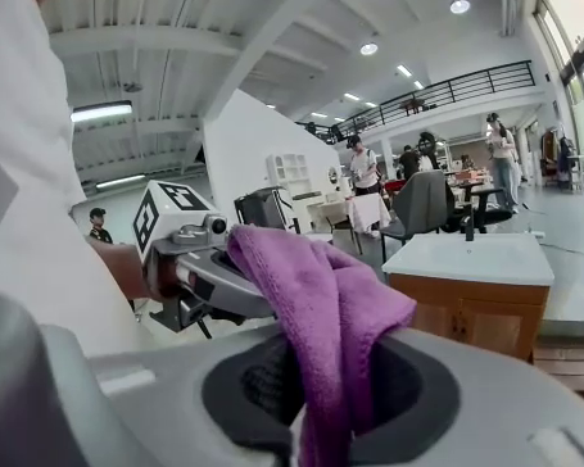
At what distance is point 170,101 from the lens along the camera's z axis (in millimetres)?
2455

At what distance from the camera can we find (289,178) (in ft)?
15.251

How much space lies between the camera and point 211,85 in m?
2.316

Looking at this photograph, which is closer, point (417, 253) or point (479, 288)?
point (479, 288)

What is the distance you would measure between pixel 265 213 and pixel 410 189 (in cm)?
224.8

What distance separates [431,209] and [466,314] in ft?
2.666

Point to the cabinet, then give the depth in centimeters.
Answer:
(472, 312), 49.1 centimeters

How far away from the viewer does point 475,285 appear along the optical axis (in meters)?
0.467

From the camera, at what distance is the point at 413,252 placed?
0.788m

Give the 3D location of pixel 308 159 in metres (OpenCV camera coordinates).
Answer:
(0.418, -2.055, 5.185)

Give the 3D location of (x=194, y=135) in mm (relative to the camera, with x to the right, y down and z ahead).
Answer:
(-1896, -1786, 3349)

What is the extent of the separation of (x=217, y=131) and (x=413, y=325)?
3.764 meters

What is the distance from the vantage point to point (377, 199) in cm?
241.4

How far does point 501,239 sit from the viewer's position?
0.579m

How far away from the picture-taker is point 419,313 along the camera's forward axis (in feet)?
2.240

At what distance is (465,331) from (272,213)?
2807mm

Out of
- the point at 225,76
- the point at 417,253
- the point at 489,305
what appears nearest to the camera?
the point at 489,305

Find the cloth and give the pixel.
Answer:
(325,326)
